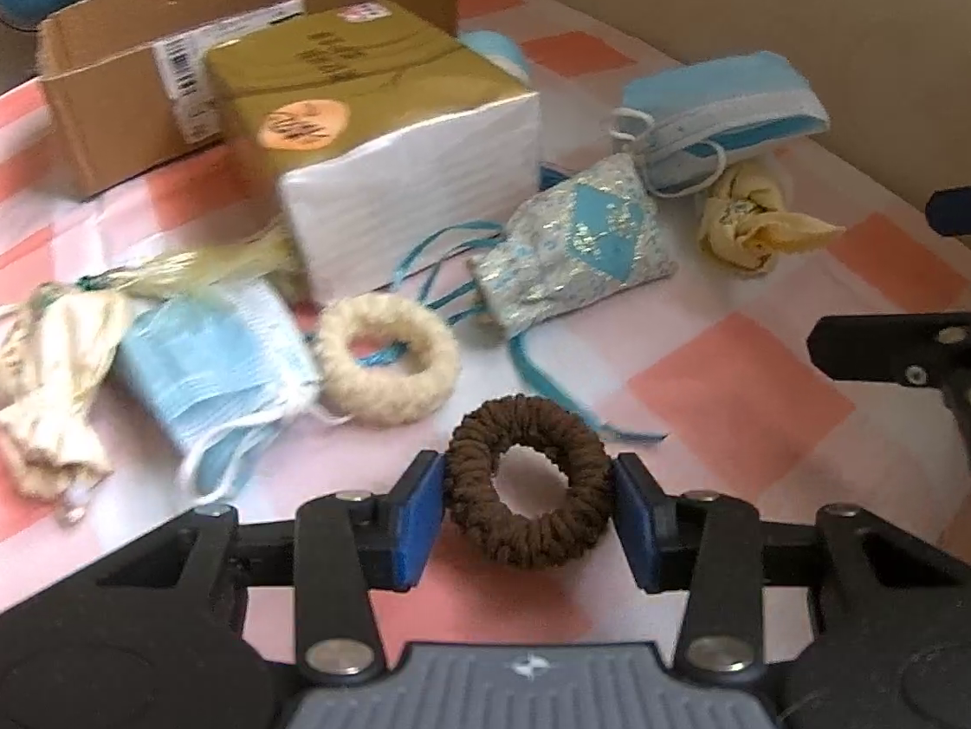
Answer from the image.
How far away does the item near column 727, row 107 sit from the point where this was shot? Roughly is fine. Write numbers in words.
twenty-two centimetres
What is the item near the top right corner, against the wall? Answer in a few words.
a blue face mask
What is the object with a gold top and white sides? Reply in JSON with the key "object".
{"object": "box"}
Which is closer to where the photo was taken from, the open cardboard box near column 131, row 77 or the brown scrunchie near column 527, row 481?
the brown scrunchie
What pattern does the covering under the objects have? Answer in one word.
Checkered
